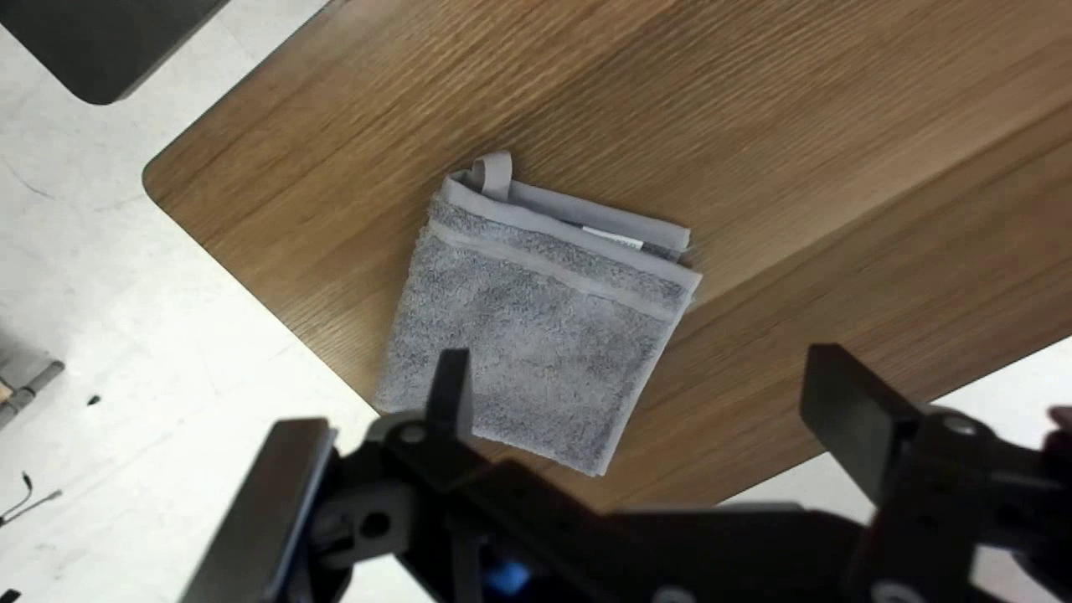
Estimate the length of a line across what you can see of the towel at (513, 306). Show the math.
Physical size ≈ 18.3 cm
Opposite edges: (409, 268), (658, 359)
Size in pixels = √((658 − 409)² + (359 − 268)²) = 265 px
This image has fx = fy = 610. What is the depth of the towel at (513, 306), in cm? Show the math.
Depth = focal length × physical size / size in pixels = 610 × 18.3 / 265 = 42.1 cm
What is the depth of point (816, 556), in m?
0.086
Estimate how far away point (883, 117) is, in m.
0.367
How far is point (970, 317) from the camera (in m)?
0.436
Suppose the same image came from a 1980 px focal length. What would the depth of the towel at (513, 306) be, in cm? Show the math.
Depth = focal length × physical size / size in pixels = 1980 × 18.3 / 265 = 136.7 cm
